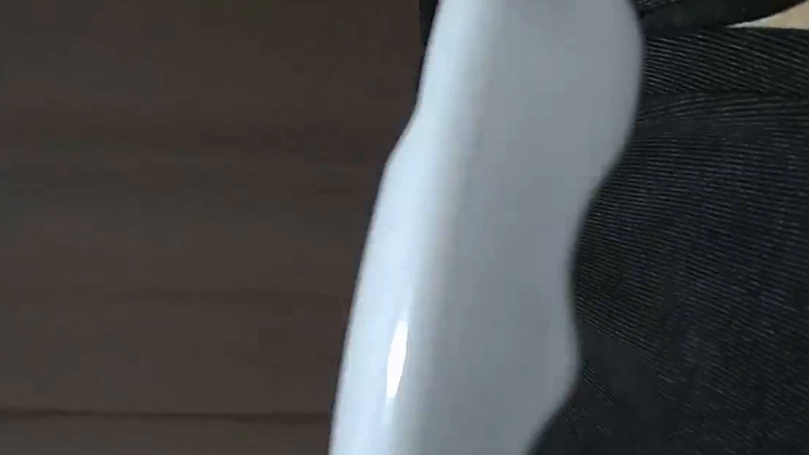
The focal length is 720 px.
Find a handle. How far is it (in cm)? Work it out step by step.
Location: (471, 244)
Edge pixels: (342, 365), (553, 412)
Apparent span = √((553 - 342)² + (412 - 365)²) = 216 px
Physical span ≈ 2.6 cm
Depth = focal length · physical span / apparent span = 720 · 2.6 / 216 = 8.7 cm
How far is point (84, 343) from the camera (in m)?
1.092
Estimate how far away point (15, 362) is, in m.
1.072
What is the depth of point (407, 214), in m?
0.083
